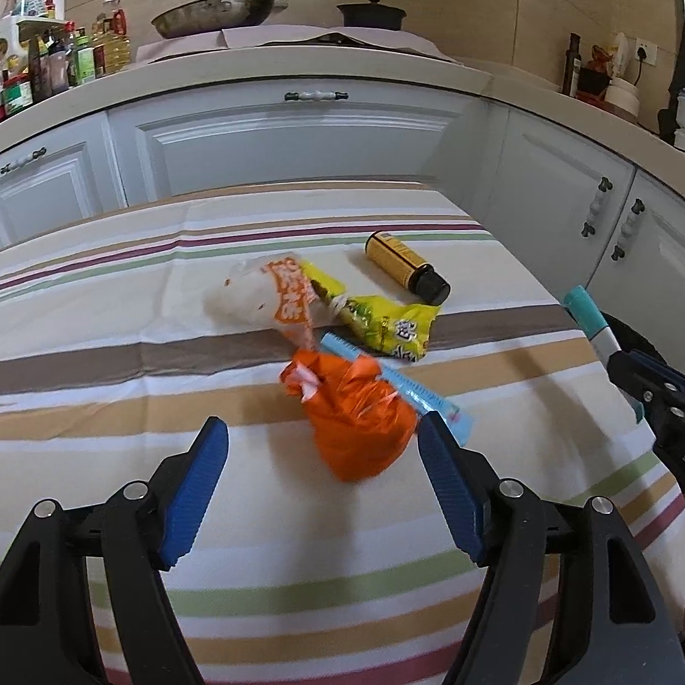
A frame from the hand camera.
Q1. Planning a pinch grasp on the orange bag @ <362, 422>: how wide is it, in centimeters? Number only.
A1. 3.3

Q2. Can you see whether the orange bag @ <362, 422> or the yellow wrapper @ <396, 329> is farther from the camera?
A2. yellow wrapper

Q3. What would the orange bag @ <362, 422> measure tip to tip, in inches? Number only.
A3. 2.4

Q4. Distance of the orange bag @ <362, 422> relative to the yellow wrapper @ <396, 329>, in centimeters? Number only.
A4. 7.3

